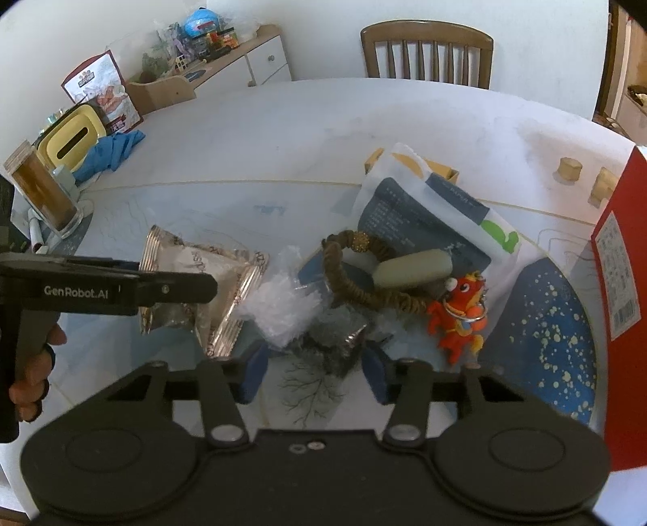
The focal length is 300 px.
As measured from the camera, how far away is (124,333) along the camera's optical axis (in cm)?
23.4

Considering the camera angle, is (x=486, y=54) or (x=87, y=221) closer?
(x=87, y=221)

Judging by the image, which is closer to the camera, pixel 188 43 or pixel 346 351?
pixel 346 351

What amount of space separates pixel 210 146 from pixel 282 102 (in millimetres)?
141

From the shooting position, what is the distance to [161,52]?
66.8 centimetres

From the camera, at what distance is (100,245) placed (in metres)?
0.323

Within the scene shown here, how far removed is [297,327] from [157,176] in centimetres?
34.7

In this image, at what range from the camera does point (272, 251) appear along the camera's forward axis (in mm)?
252

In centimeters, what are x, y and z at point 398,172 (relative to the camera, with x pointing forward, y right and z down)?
(18.7, 5.4, -6.9)

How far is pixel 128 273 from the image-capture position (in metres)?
0.127

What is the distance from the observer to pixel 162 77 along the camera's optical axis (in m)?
0.686

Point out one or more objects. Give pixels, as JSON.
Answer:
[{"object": "crumpled clear bag", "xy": [336, 344]}]

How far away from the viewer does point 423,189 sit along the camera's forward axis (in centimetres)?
18.2

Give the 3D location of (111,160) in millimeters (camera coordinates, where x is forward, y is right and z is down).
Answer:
(451, -398, -223)

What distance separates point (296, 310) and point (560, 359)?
0.612 feet

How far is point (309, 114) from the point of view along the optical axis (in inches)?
15.22

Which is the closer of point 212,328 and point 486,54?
point 212,328

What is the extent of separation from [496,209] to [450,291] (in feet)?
0.384
